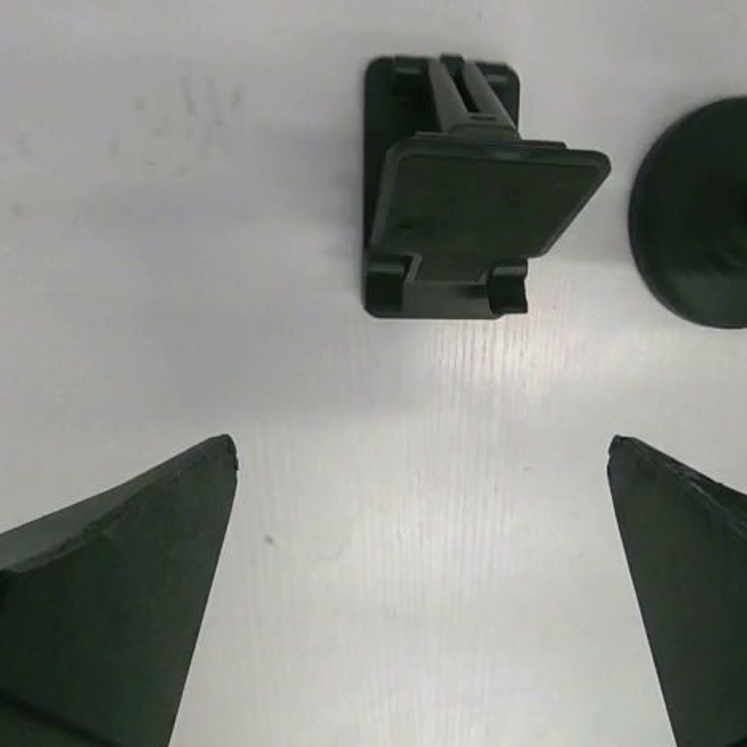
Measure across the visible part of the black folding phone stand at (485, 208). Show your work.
Real size ≈ 11.2 cm
Edges: (485, 316), (487, 63)
Size in the image = √((487 − 485)² + (316 − 63)²) = 253 px
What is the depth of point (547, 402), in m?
0.318
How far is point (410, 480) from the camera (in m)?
0.315
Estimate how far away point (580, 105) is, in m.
0.293
